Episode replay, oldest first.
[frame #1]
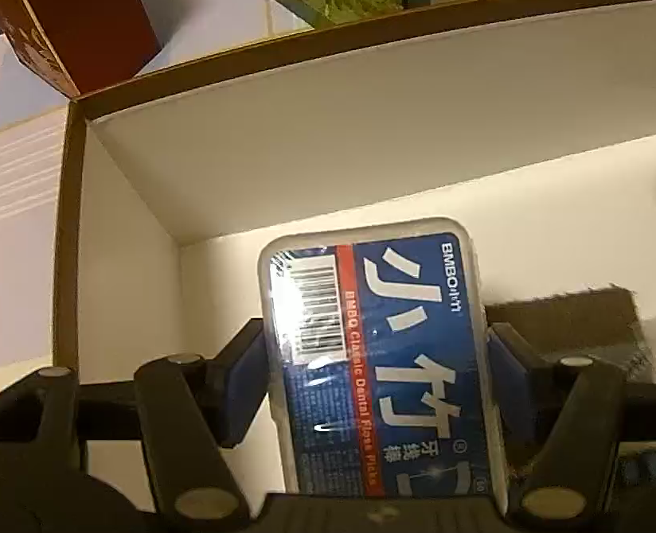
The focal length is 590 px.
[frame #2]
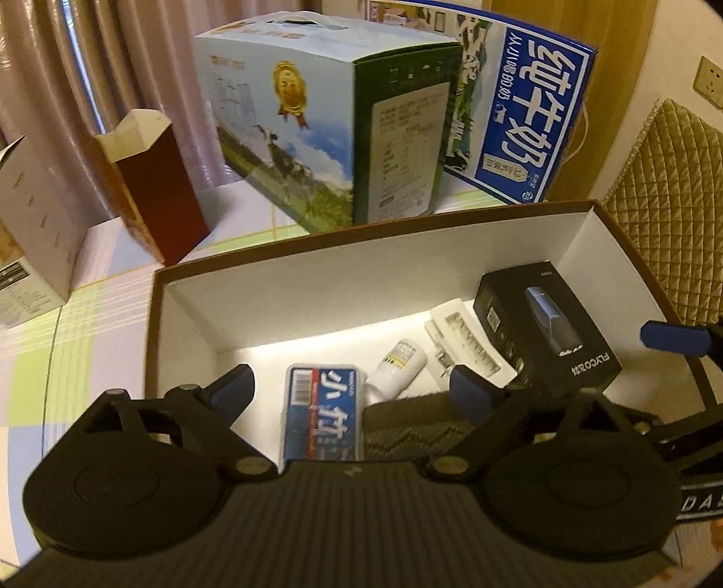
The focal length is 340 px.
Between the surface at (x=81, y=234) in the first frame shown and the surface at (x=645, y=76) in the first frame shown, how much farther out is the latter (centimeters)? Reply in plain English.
Depth difference is 4.7 centimetres.

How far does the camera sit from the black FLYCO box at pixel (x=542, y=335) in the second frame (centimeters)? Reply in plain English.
Depth: 21.1 centimetres.

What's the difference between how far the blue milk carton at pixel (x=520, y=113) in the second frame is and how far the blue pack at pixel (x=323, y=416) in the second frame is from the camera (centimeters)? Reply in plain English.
By about 7.5 centimetres.

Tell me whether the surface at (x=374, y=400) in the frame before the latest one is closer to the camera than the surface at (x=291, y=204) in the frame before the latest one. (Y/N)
Y

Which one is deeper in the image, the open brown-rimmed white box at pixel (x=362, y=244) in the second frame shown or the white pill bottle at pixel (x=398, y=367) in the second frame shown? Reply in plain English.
The white pill bottle.

